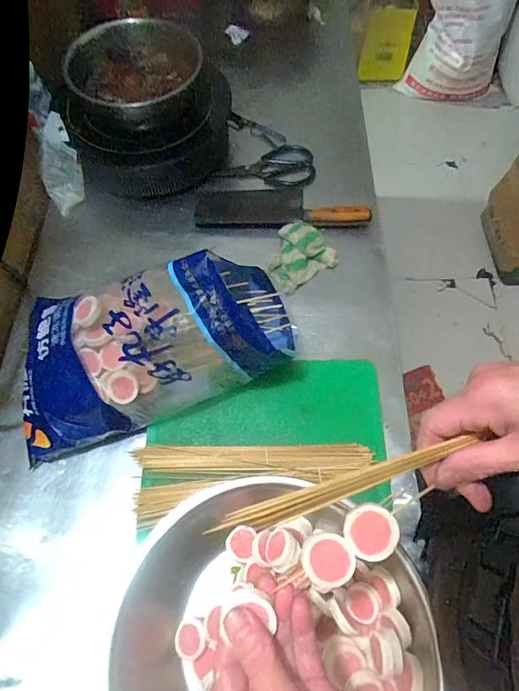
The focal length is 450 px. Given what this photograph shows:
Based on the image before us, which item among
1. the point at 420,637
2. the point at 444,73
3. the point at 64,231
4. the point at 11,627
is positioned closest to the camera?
the point at 420,637

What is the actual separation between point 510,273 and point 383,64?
1129mm

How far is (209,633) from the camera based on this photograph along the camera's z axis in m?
0.49

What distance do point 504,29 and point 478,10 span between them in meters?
0.13

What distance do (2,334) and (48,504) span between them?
273 millimetres

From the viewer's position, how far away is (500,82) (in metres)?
1.92

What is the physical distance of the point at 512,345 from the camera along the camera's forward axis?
60.81 inches

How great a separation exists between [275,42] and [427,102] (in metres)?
1.31

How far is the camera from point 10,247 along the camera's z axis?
0.75 metres

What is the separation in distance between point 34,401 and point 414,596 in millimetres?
496

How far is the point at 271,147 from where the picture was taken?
0.91 metres

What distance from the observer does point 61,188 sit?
2.637 feet

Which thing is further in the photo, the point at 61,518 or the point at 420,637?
the point at 61,518

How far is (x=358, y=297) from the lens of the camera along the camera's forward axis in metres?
0.76

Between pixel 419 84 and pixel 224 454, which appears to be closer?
pixel 224 454

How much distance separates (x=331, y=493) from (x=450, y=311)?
1468 mm

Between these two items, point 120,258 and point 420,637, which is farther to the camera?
point 120,258

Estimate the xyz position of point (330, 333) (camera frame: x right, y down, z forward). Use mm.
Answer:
(112, -20, 713)

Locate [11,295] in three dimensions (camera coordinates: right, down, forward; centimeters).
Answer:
(-39.8, -8.0, 72.5)

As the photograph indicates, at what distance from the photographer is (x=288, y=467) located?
0.59 metres

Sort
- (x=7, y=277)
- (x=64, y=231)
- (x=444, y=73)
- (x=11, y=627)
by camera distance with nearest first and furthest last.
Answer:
(x=11, y=627) < (x=7, y=277) < (x=64, y=231) < (x=444, y=73)

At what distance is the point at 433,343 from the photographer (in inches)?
60.06

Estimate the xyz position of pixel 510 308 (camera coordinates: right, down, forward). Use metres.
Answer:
(0.905, -0.132, 1.623)
